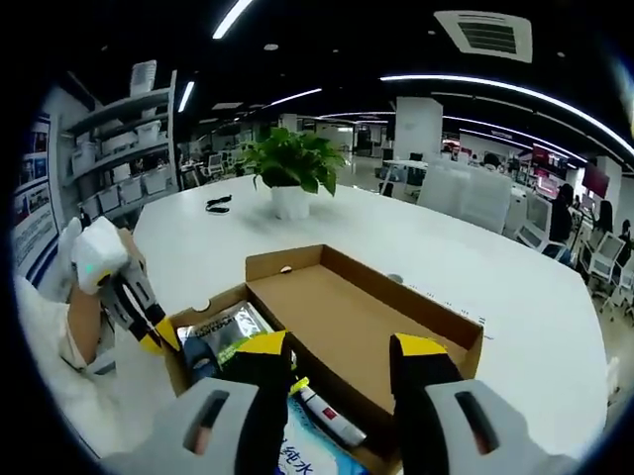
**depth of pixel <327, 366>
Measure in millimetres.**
approx. 173 millimetres

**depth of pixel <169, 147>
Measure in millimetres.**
approx. 1381 millimetres

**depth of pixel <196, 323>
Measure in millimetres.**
approx. 228 millimetres

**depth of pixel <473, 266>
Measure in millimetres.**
approx. 481 millimetres

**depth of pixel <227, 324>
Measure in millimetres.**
approx. 235 millimetres

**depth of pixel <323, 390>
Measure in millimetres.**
approx. 197 millimetres

